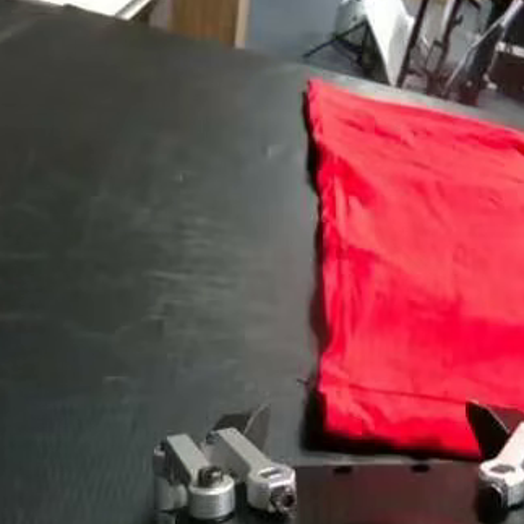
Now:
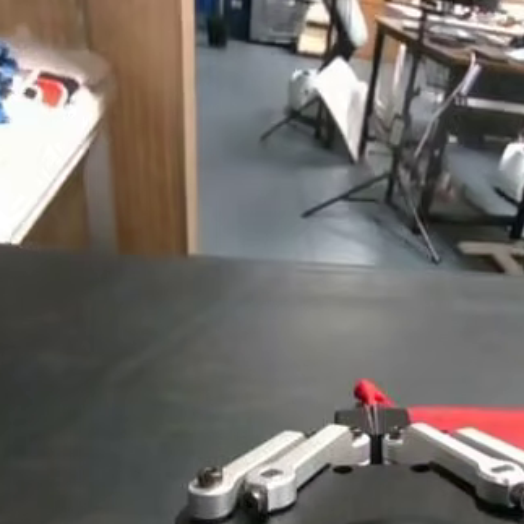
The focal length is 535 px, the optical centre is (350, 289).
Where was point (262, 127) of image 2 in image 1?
[305, 46]
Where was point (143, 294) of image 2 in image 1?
[204, 57]
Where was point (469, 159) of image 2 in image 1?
[504, 106]
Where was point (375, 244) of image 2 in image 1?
hidden
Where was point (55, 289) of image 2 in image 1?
[144, 42]
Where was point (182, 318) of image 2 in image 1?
[231, 73]
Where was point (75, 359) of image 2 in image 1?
[158, 74]
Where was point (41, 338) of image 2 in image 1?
[136, 60]
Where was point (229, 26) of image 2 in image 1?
out of view
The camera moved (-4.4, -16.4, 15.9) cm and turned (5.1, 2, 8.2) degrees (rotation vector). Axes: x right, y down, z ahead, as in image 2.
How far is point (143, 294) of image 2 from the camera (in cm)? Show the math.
In image 1: (204, 57)
Lens distortion: small
Corrected for the turn = (204, 57) rotated by (-5.1, -2, -8.2) degrees = (161, 133)
Shift in y = 133 - 294 = -161 px
Pixels from centre = 133 - 289 = -156 px
Depth = (focal length · move down - pixels from centre · move ahead) / shift = (535 · (-16.4) - (-156) · 15.9) / (-161) = (-8774 - (-2480.4)) / (-161) = -6293.6 / (-161) = 39.1 cm
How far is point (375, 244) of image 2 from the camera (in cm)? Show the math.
In image 1: hidden, so can't triangulate
Depth by eye ≈ 223.5 cm
